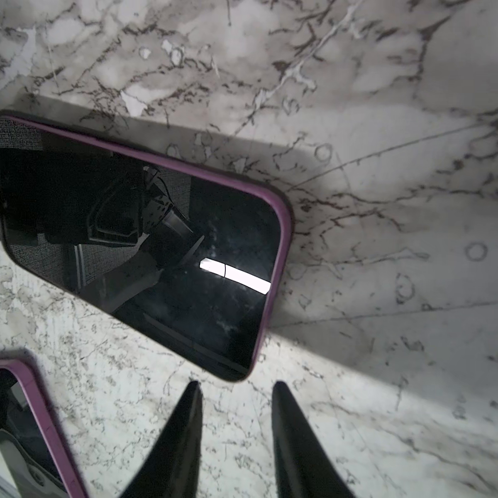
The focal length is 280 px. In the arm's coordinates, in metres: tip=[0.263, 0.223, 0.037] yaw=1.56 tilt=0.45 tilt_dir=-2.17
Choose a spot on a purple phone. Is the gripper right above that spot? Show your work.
Purple phone: pixel (159, 235)
Going straight down, the gripper lands at: (253, 362)
Offset right in the image ≈ -0.041 m
Offset up in the image ≈ 0.047 m
Image right, in the arm's axes = (cos(yaw), sin(yaw)) = (cos(1.56), sin(1.56)) = (0.011, 1.000)
Image up, in the arm's axes = (-sin(yaw), cos(yaw)) = (-1.000, 0.011)
Move = offset right × image right + offset up × image up = -0.041 × (0.011, 1.000) + 0.047 × (-1.000, 0.011) = (-0.047, -0.040) m
Target = tip + move = (0.263, 0.223) + (-0.047, -0.040) = (0.216, 0.183) m
Length of the move = √((-0.047)² + (-0.040)²) = 0.062 m
Lined up (within 0.02 m)? 0.062 ≥ 0.02, so no
